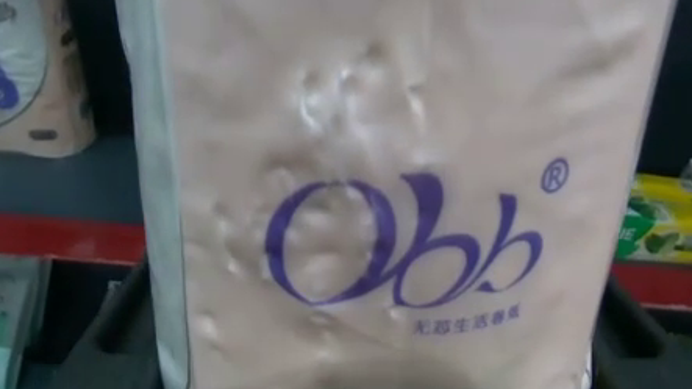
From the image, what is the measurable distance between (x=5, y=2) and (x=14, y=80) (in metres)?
0.073

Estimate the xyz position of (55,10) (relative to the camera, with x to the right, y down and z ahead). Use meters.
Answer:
(-0.262, -0.166, 0.457)

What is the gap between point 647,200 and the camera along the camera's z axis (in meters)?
0.519

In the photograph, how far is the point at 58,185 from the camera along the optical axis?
1.592ft

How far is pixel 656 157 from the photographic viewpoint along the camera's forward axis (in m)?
0.620

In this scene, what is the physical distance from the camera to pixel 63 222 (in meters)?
0.449

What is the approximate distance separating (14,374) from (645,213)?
86.2cm

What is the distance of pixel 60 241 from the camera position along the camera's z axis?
0.454 meters

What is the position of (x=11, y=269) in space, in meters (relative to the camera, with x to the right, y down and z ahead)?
(-0.528, 0.118, 0.777)

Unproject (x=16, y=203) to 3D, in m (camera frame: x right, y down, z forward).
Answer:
(-0.303, 0.009, 0.456)

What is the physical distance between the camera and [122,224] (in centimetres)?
45.3

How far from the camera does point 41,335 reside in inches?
32.74

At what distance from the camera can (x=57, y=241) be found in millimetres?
454

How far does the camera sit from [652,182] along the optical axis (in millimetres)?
557
